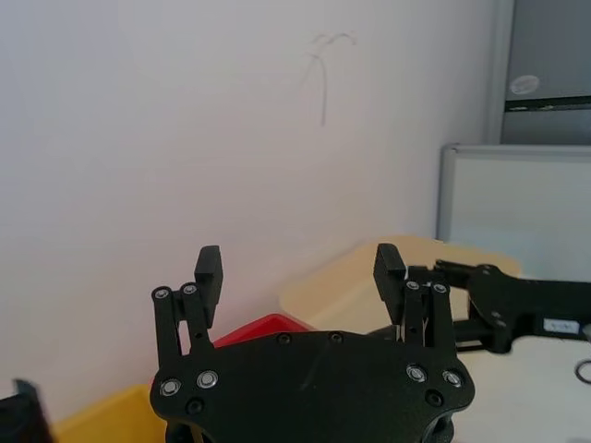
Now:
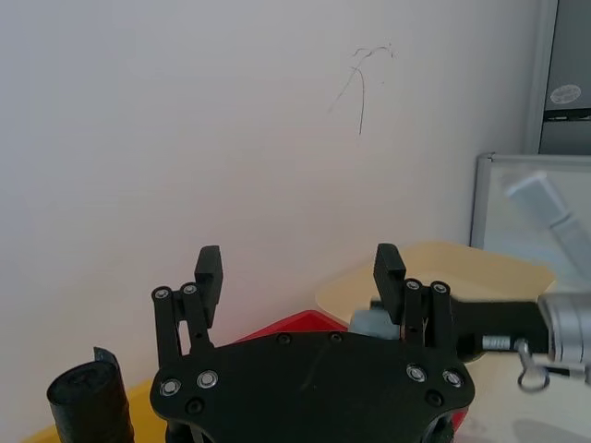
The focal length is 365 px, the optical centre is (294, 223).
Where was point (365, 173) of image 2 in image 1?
[329, 167]
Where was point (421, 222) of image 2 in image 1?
[389, 216]
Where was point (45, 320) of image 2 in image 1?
out of view
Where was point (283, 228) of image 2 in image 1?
[243, 228]
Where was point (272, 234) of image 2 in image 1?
[231, 236]
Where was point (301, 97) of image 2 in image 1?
[257, 86]
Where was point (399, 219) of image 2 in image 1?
[366, 213]
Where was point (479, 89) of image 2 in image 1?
[443, 79]
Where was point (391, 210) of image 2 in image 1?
[357, 205]
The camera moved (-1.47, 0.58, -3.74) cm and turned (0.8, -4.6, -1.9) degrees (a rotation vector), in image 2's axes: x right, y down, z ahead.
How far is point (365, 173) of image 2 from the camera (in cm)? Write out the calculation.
Match in image 1: (329, 167)
Lens distortion: small
With the camera's turn undone = (329, 167) rotated by (-0.8, 4.6, 1.9) degrees = (361, 173)
Parallax in x = 361 - 365 = -4 px, too small to triangulate
Depth by eye ≈ 66.9 cm
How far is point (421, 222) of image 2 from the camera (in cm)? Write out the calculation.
Match in image 1: (389, 216)
Lens distortion: small
With the camera's turn undone = (389, 216) rotated by (-0.8, 4.6, 1.9) degrees = (421, 225)
Parallax in y = 225 - 222 = 3 px, too small to triangulate
Depth by eye ≈ 83.2 cm
